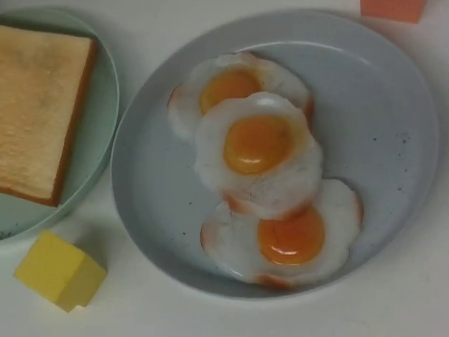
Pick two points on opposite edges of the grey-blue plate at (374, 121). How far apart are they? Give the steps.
True span ≈ 18.7 cm
Edges: (117, 207), (433, 102)
Span in pixels = √((433 − 117)² + (207 − 102)²) = 333 px
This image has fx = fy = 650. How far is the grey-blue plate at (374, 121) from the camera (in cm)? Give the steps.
Distance from the camera = focal length × true span / span in pixels = 650 × 18.7 / 333 = 36.5 cm
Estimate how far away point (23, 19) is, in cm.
48.5
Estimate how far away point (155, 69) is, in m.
0.420
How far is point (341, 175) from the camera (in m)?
0.375
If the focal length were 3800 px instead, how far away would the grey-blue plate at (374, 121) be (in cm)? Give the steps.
Distance from the camera = focal length × true span / span in pixels = 3800 × 18.7 / 333 = 213.4 cm
